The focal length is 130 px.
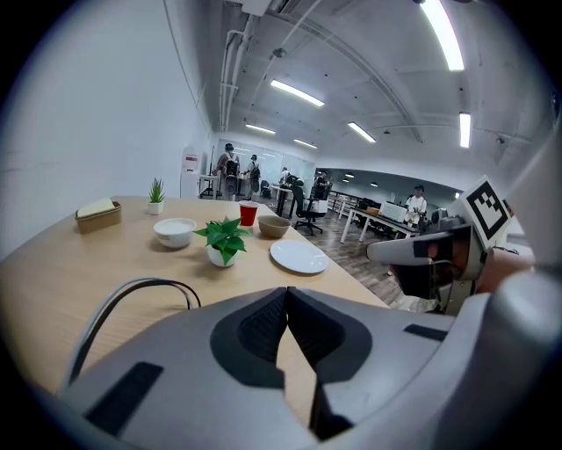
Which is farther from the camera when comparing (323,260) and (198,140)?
(198,140)

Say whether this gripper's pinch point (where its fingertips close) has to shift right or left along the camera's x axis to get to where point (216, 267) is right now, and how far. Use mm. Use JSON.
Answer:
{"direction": "left", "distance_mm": 144}

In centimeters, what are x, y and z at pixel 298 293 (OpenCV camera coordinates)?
(1.1, 5.4, 9.5)

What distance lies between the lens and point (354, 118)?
11.078ft

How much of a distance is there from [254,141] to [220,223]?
619.4cm

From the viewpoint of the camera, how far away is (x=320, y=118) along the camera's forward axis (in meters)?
4.02

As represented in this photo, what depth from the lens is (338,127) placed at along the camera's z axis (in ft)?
14.15

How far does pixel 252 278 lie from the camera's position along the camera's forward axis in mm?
240

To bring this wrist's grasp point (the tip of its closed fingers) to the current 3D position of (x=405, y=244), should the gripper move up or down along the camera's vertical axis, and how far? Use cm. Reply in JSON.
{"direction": "up", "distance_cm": 3.0}

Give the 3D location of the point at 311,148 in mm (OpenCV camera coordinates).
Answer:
(1253, -3440, 5577)

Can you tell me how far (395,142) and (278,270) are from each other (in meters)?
5.65

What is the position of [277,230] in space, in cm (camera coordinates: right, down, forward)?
(-1.9, 2.2, 40.7)

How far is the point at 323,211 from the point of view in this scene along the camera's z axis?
264.6cm

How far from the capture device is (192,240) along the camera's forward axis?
1.009 feet

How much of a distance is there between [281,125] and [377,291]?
255.57 inches

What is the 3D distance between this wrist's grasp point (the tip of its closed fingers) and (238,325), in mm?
65

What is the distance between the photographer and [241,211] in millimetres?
464

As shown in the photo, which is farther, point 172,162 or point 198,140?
point 198,140

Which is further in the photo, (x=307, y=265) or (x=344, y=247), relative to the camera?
(x=344, y=247)

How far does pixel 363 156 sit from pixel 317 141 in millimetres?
2290

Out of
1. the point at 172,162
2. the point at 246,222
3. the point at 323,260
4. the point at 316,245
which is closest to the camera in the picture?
the point at 323,260

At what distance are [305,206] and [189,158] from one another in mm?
2423

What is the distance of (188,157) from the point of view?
6.178 ft

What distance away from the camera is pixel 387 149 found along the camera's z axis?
3588 mm

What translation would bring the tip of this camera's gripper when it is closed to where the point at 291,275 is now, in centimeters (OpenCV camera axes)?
(0.9, 5.8, 16.3)

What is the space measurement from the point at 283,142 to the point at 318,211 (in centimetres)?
441.0

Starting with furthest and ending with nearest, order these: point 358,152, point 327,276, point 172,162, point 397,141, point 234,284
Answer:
point 358,152, point 397,141, point 172,162, point 327,276, point 234,284
